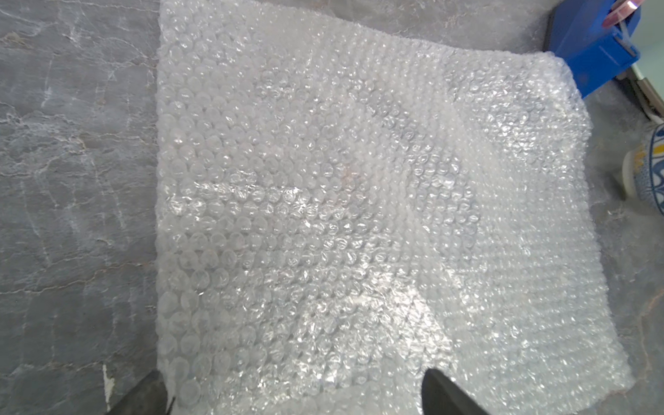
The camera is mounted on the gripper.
Okay, point (604, 230) versus point (425, 86): which one's closer to the camera? Format: JSON
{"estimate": "point (425, 86)"}
What's the camera-distance offset of point (515, 173) beyond point (98, 136)? I need it in centimeters. Roughly is fine. Format: JSON
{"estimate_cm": 15}
Which one's further back, point (216, 155) or point (366, 59)? Format: JSON
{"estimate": "point (366, 59)"}
If I drew a straight line from point (98, 136) to point (409, 259), how long would it be? I need it in centimeters. Roughly is fine. Format: JSON
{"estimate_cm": 21}
How far does the camera sit from point (409, 259)? I need it in centimeters. Roughly is fine. Format: JSON
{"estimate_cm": 22}
Point (604, 230) to point (515, 173), how far? I need it in centimeters. Roughly is fine. Format: JSON
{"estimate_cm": 14}
